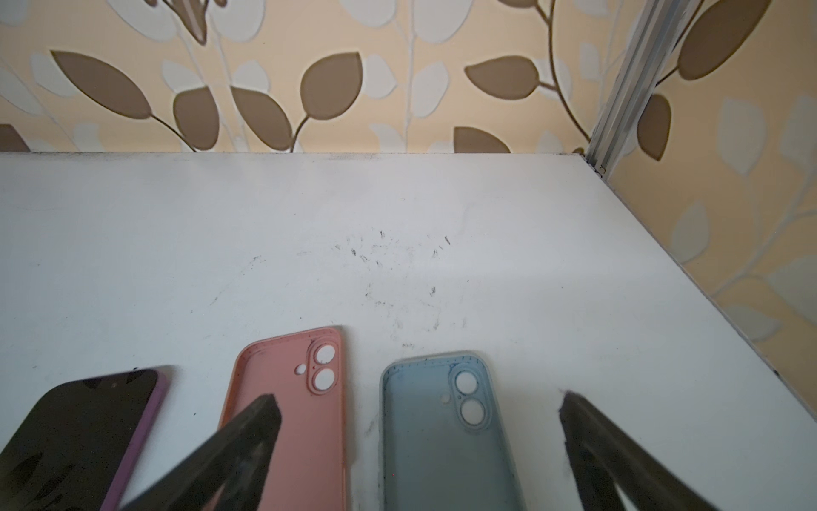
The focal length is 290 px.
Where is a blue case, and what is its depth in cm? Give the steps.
Position in the image: (441, 442)
Endpoints: (381, 431), (504, 431)
Size in pixels = 504 − 381 = 123 px
Real size ≈ 7.6 cm
Distance = focal length × real size / size in pixels = 290 × 7.6 / 123 = 17.9 cm
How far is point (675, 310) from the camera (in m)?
0.24
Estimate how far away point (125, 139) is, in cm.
47.6
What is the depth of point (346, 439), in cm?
17.5
